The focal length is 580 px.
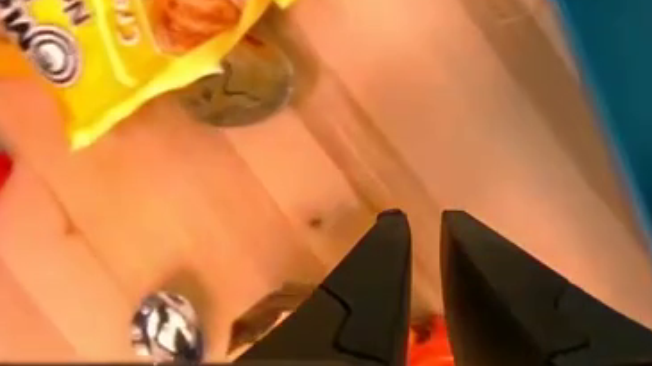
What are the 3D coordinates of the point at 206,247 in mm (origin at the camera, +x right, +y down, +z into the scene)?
(-53, 29, 272)

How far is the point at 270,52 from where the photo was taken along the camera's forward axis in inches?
8.67

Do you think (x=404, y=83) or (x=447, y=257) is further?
(x=404, y=83)

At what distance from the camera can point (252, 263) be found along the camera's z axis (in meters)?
0.27

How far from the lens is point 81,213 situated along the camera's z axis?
0.28 meters

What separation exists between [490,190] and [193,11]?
133mm

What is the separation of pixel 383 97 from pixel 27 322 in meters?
0.21

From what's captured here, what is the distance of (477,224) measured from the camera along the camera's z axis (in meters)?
0.10

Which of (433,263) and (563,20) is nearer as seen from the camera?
(563,20)

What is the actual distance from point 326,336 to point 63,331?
0.28 m

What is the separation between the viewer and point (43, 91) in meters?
0.27

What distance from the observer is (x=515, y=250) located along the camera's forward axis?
85 millimetres

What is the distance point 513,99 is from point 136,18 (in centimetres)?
14.4

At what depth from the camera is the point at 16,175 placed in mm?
286

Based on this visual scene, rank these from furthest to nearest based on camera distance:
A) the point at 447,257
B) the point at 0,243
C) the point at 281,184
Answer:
the point at 0,243 → the point at 281,184 → the point at 447,257

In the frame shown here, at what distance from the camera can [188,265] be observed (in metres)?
0.28

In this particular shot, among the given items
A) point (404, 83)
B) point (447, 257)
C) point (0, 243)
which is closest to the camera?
point (447, 257)

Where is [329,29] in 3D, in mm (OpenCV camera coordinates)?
(2, -62, 232)

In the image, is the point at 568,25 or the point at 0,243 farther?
the point at 0,243

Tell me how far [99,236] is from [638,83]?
0.24m

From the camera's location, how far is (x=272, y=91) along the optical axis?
0.745 ft

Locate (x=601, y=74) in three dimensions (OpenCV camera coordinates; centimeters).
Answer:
(10.5, -4.1, 21.1)

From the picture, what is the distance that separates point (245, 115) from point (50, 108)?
99 mm
